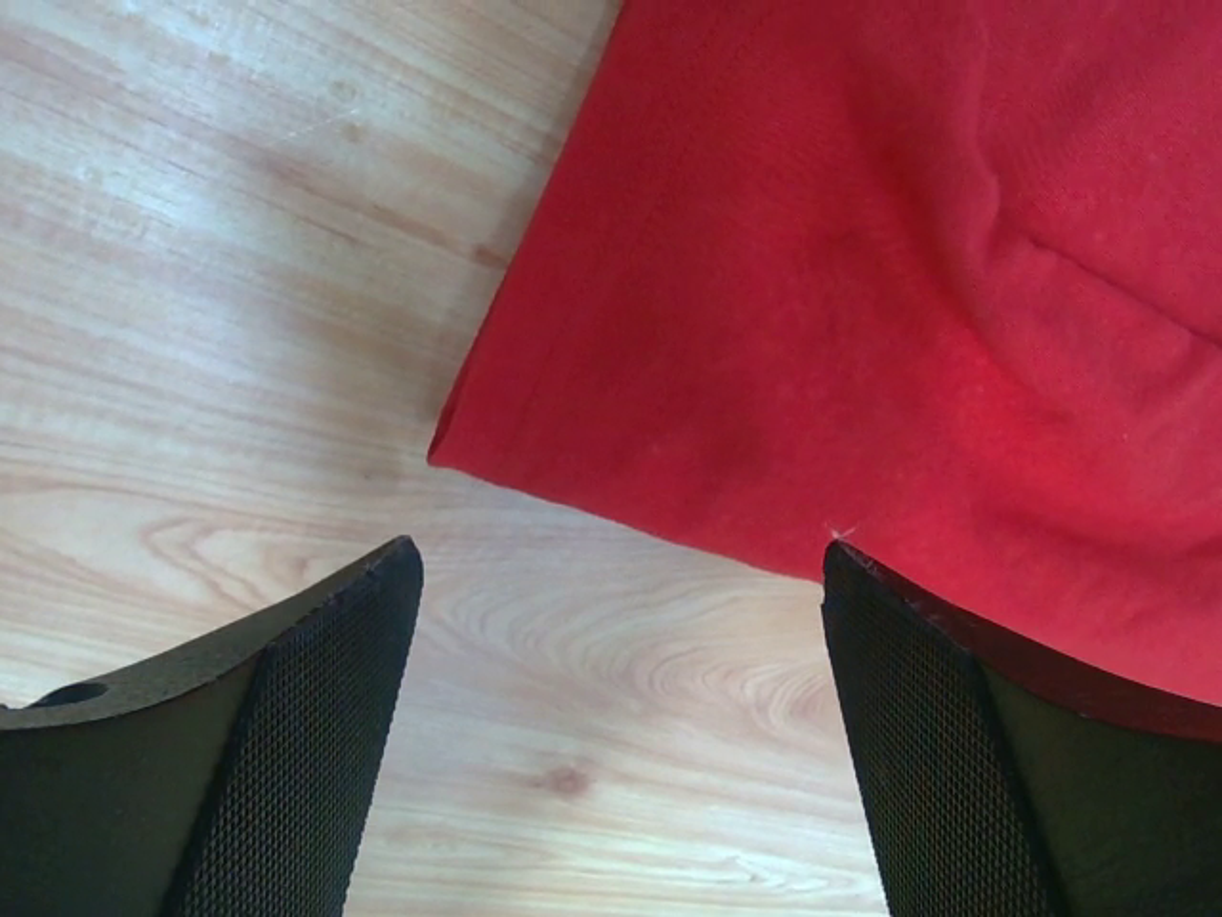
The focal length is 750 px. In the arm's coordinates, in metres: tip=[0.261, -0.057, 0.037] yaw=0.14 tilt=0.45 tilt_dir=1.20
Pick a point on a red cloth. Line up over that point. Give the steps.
Red cloth: at (863, 276)
Where the gripper would land: (592, 500)
Gap right in the picture ≈ 0.061 m
Gap up in the picture ≈ 0.049 m
Picture right, in the arm's axes = (cos(yaw), sin(yaw)) = (cos(0.14), sin(0.14)) = (0.990, 0.140)
Picture up, in the arm's axes = (-sin(yaw), cos(yaw)) = (-0.140, 0.990)
Move = gap right × picture right + gap up × picture up = 0.061 × (0.990, 0.140) + 0.049 × (-0.140, 0.990) = (0.054, 0.057) m
Target = tip + move = (0.261, -0.057) + (0.054, 0.057) = (0.315, 0.000) m
Length of the move = √(0.054² + 0.057²) = 0.079 m
Lined up already (within 0.02 m)? 0.079 ≥ 0.02, so no
